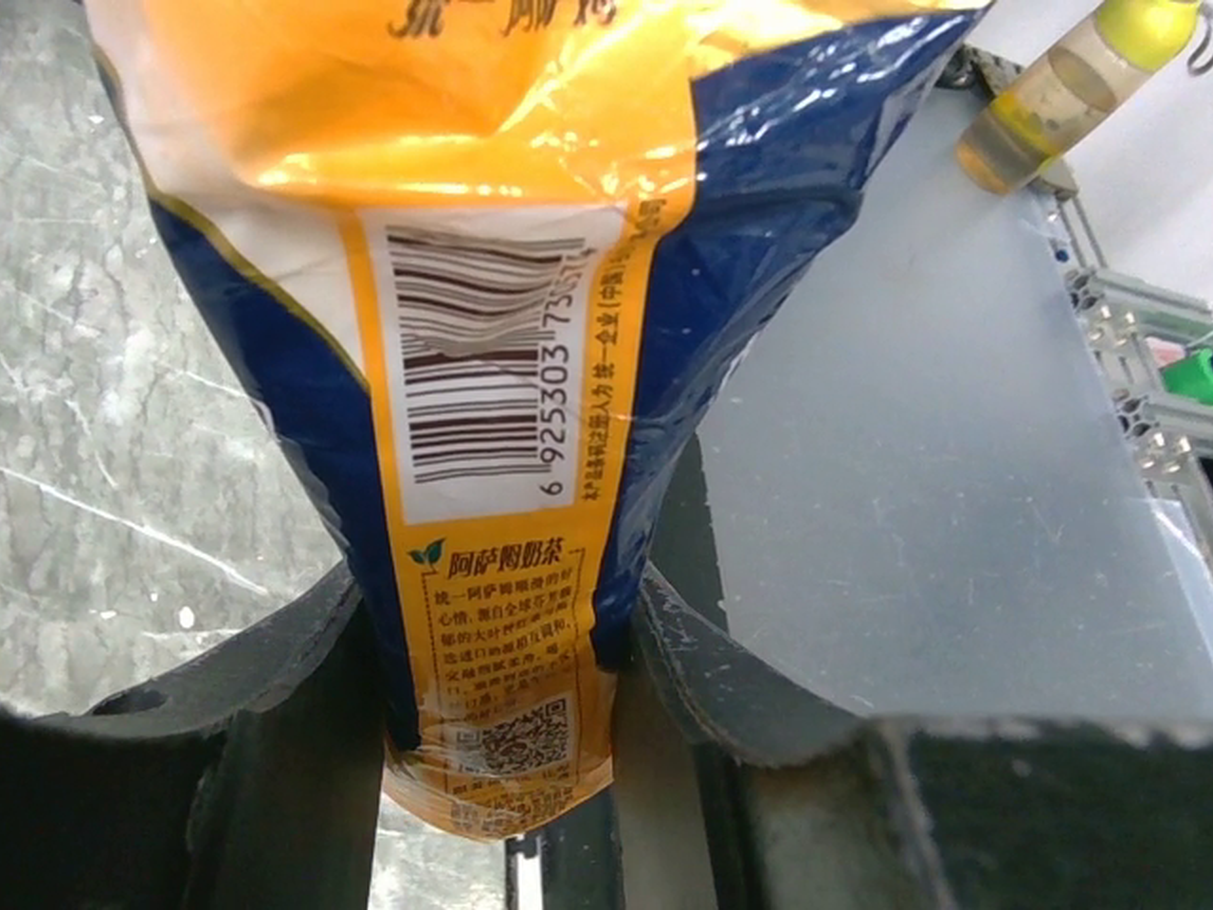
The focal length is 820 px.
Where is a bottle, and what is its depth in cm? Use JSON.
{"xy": [1115, 48], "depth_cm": 60.0}
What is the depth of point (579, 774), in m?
0.128
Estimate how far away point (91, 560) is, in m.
0.328
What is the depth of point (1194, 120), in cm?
71.8
